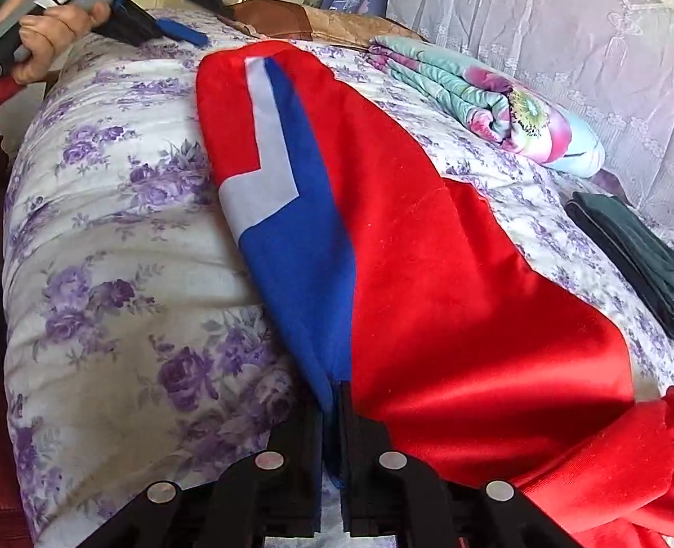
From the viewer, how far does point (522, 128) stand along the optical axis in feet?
1.430

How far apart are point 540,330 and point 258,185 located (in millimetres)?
160

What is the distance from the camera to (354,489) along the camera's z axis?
6.8 centimetres

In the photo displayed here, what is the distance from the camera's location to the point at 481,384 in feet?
0.425

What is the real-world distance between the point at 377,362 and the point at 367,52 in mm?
814

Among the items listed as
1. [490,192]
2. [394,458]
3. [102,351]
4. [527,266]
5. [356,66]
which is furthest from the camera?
[356,66]

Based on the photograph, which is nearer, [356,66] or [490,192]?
[490,192]

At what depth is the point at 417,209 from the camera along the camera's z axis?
0.195 meters

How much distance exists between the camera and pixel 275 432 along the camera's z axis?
8.7 centimetres

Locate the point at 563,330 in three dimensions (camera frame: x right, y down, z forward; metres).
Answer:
(0.119, 0.026, 0.153)

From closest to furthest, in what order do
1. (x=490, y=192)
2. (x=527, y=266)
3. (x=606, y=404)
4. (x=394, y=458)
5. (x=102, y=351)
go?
(x=394, y=458), (x=102, y=351), (x=606, y=404), (x=527, y=266), (x=490, y=192)

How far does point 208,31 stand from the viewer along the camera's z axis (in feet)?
1.783

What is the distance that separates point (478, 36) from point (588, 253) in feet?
2.695

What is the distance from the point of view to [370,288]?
15.5cm

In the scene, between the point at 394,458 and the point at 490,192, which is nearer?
the point at 394,458

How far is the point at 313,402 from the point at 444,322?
0.261ft

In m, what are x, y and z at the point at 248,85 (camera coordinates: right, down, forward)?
(-0.064, -0.142, 0.227)

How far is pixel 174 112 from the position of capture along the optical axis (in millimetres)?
215

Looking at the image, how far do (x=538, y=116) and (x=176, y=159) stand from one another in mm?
518

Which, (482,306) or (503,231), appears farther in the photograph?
(503,231)

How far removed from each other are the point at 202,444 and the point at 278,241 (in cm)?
8.9

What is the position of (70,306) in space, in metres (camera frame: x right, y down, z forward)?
(-0.101, 0.010, 0.103)

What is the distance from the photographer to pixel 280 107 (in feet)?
0.706
